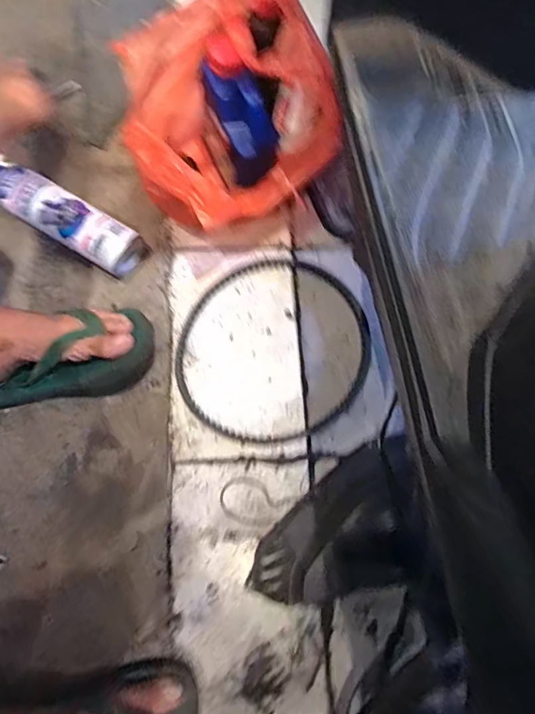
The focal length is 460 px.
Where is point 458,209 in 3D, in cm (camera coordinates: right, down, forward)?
(15.7, -12.6, 38.4)

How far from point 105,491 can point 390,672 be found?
1.272 ft

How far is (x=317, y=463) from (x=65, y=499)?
323 millimetres

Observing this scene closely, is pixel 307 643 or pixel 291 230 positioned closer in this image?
pixel 307 643

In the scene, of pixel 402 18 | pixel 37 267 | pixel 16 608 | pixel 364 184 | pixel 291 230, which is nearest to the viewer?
pixel 364 184

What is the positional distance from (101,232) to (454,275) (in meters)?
0.429

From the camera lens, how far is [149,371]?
0.621m

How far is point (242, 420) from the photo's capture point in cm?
63.0

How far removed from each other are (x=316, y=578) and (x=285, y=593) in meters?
0.044

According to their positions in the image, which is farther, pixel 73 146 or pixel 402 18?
pixel 73 146

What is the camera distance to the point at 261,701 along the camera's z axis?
1.958ft

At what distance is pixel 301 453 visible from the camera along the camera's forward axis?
25.32 inches

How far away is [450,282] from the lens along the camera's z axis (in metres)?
0.359

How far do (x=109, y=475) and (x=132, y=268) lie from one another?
273mm

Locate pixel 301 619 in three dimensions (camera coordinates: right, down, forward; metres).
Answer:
(0.037, 0.306, 0.606)

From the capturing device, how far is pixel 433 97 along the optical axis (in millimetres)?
422

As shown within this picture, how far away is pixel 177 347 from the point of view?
64.2cm

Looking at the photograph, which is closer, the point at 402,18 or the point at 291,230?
the point at 402,18

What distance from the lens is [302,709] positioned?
60.1 centimetres

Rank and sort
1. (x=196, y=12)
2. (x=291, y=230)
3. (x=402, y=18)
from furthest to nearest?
1. (x=291, y=230)
2. (x=196, y=12)
3. (x=402, y=18)

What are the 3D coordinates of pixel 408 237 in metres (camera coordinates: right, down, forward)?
(0.113, -0.101, 0.377)

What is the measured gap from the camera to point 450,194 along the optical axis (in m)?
0.388

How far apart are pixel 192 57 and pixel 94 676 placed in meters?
0.722
